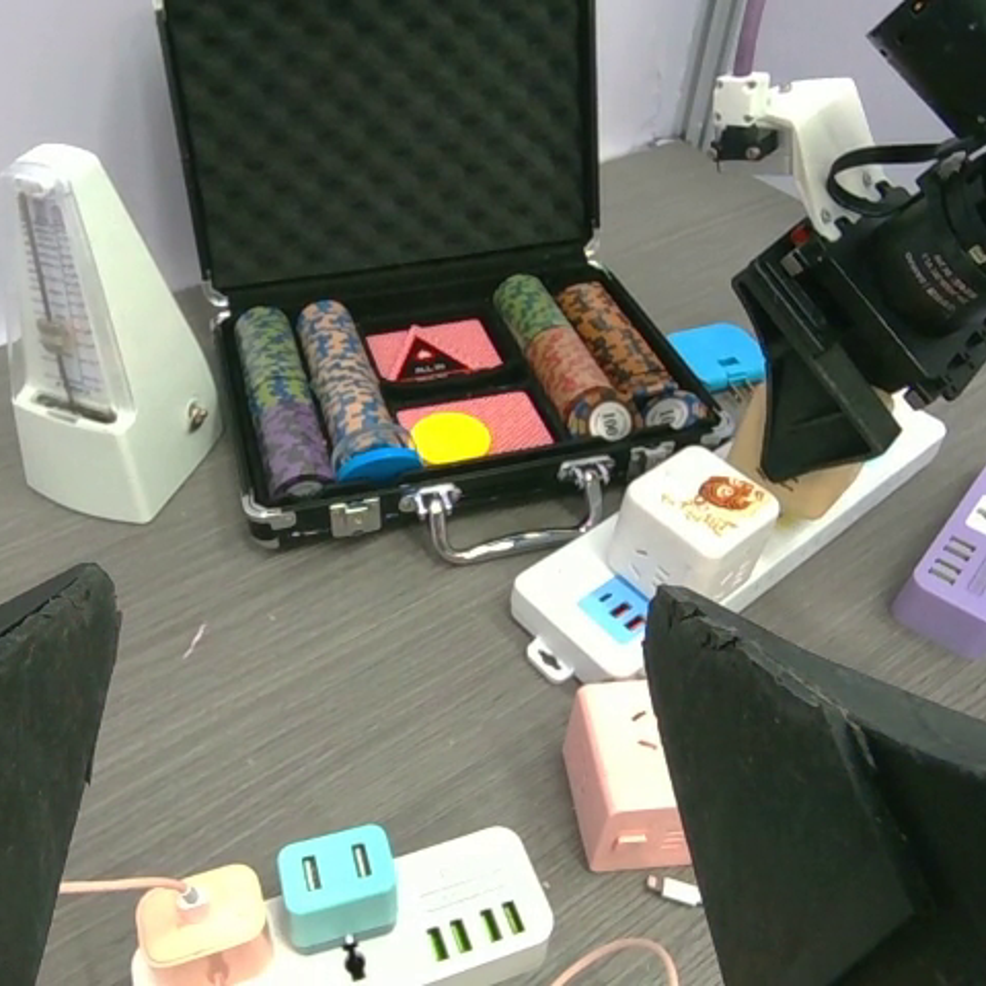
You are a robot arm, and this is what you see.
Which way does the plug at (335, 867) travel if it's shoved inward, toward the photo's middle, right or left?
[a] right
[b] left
[a]

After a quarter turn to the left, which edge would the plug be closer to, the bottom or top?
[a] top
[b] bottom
[b]

